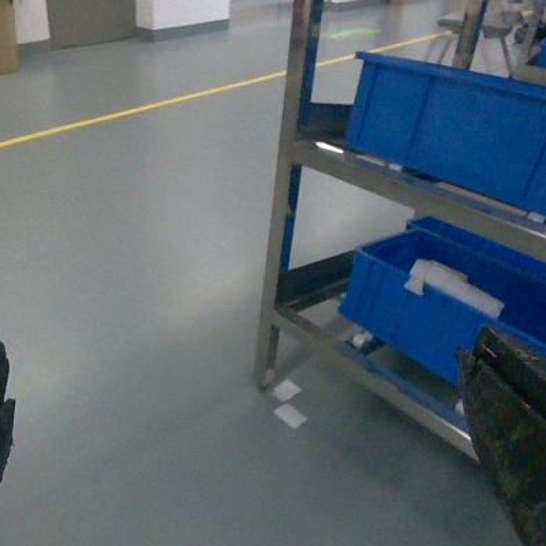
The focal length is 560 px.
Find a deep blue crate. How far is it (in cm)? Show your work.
Position in the image: (526, 144)
Opposite edges: (476, 190), (499, 78)
Apparent span = sqrt((499 - 476)^2 + (190 - 78)^2) = 114 px
Physical span: about 17.4 cm
Distance = focal length * physical span / apparent span = 560 * 17.4 / 114 = 85.5 cm
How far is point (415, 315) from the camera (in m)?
1.133
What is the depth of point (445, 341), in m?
1.094
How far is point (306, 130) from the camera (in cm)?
107.0
